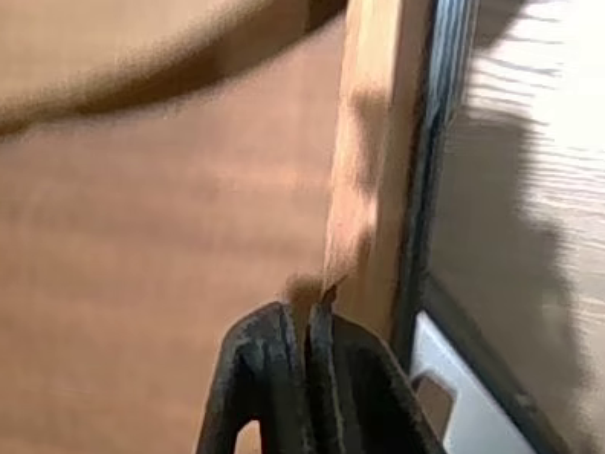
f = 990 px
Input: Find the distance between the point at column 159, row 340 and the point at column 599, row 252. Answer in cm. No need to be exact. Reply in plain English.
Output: That's roughly 57 cm.
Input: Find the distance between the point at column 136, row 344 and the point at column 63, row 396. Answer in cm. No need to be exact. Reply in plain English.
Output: That's roughly 4 cm.
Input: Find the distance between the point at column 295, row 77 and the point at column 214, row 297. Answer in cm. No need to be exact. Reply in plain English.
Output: That's roughly 8 cm.
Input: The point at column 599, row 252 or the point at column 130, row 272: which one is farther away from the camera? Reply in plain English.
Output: The point at column 599, row 252 is more distant.
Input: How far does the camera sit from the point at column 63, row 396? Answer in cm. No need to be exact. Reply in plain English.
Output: I'd say 39 cm.
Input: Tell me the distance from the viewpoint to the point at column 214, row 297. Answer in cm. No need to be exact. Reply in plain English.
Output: The point at column 214, row 297 sits about 37 cm away.
